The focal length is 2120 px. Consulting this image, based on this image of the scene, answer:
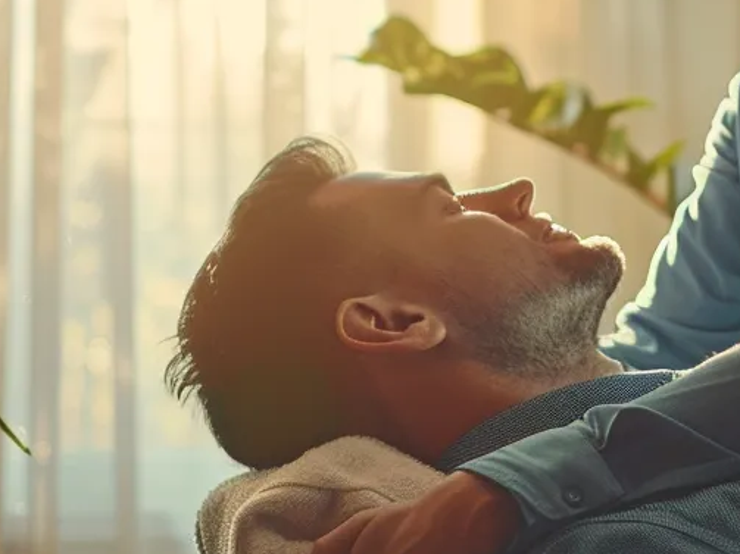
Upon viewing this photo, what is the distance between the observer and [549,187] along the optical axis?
410cm

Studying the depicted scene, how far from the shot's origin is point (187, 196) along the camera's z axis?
12.6 ft

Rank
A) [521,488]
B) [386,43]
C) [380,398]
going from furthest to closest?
[386,43], [380,398], [521,488]

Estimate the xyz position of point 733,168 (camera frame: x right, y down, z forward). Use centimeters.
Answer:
(34, -10, 199)

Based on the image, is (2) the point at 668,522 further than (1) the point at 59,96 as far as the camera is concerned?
No

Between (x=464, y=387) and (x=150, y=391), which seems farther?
(x=150, y=391)

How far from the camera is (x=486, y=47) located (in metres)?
3.62

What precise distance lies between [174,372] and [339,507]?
1.14ft

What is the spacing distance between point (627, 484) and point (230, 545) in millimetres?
242

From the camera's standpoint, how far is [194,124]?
12.6 feet

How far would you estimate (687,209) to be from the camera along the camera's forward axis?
1.99 metres

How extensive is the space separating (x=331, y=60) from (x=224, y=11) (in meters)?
0.22

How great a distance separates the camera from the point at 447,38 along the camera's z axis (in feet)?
13.3

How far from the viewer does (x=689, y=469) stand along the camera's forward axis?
48.7 inches

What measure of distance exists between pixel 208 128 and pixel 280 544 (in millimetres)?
2647

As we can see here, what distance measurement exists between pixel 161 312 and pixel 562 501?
2.65m

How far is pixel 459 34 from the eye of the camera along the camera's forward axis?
4067 mm

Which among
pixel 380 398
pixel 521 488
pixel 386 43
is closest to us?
pixel 521 488

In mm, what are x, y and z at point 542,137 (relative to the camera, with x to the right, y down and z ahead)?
(294, -238, 3598)

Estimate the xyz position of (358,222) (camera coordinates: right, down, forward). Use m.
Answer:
(-0.01, -0.04, 1.52)

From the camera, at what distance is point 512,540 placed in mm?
1202

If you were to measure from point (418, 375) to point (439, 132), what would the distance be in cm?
259
